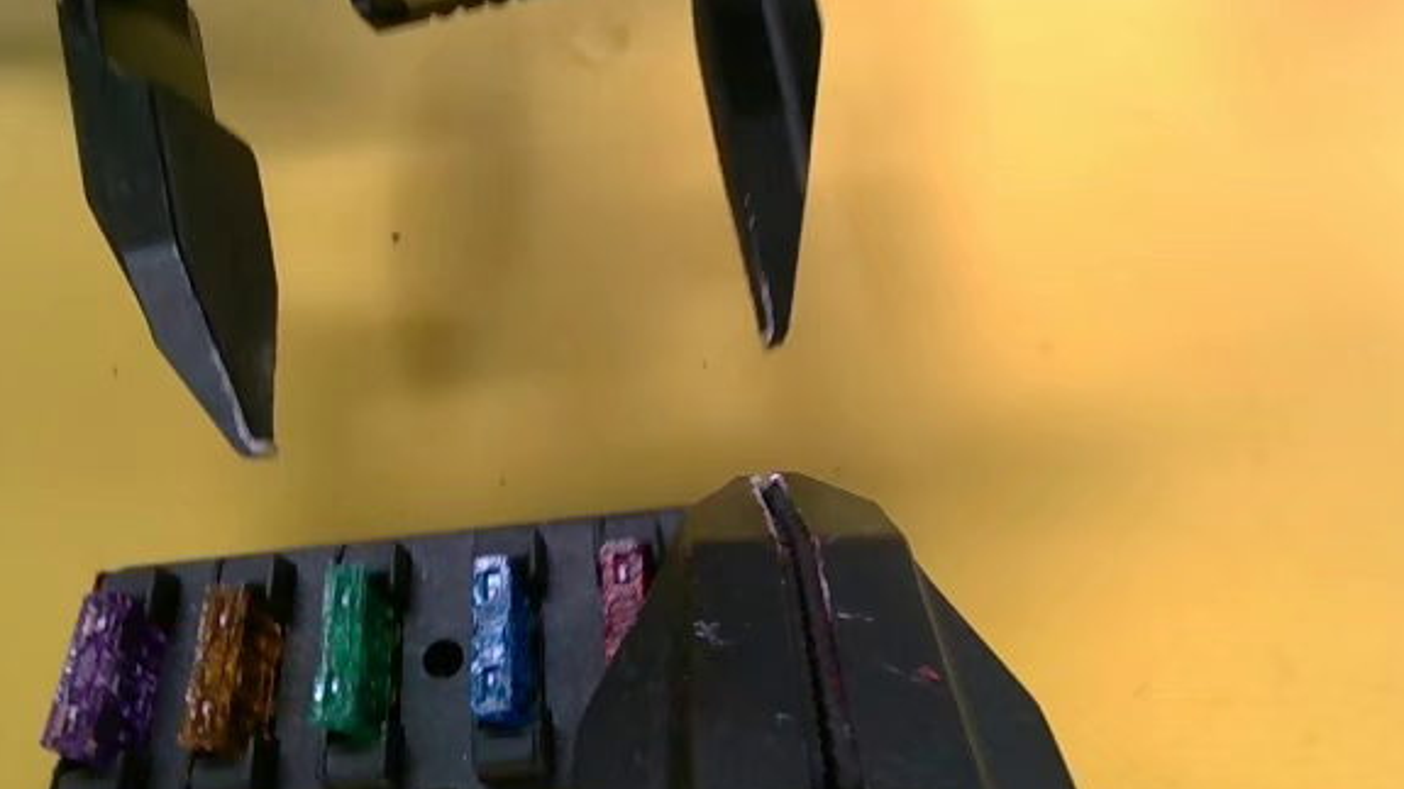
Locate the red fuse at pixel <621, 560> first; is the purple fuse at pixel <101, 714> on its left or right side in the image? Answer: left
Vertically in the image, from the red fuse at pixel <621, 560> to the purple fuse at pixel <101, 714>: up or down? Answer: down
